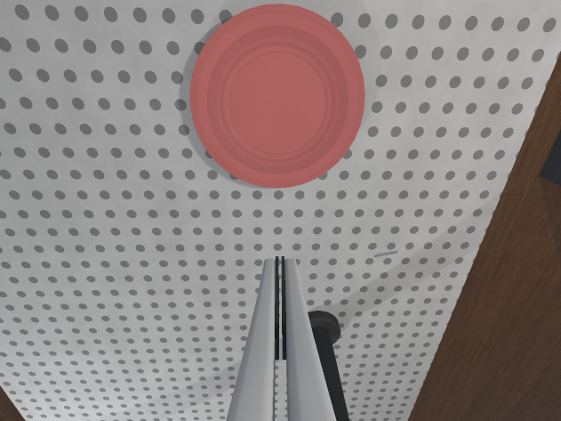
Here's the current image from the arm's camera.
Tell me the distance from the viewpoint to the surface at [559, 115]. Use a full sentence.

From the lens, the surface at [559, 115] is about 52.6 in away.

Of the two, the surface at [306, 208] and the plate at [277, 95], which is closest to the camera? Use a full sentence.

Of the surface at [306, 208] and the plate at [277, 95], the shallower in depth is the plate at [277, 95].

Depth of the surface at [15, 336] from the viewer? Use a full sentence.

From the viewpoint of this photo, the surface at [15, 336] is 22.1 in away.

